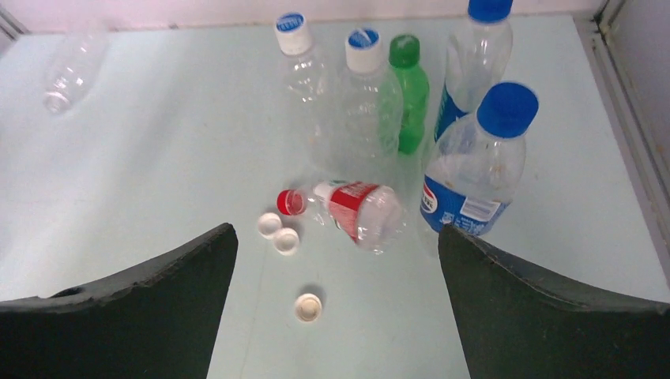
**Question:** Give the range difference of the spot at column 325, row 170 relative to the spot at column 393, row 256.
**Answer:** about 2.8 inches

**Question:** Checking: how far is the spot at column 188, row 363 from my camera right now?
**Answer:** about 4.1 inches

**Question:** which is nearer, the spot at column 448, row 83 or the spot at column 276, row 225
**Answer:** the spot at column 448, row 83

**Question:** Give me the depth of the spot at column 622, row 172.
**Answer:** about 16.1 inches

**Question:** Estimate depth: the spot at column 365, row 177.
**Answer:** about 17.6 inches

**Question:** Distance, the spot at column 365, row 177 to the spot at column 448, row 83?
**Answer:** about 6.7 inches

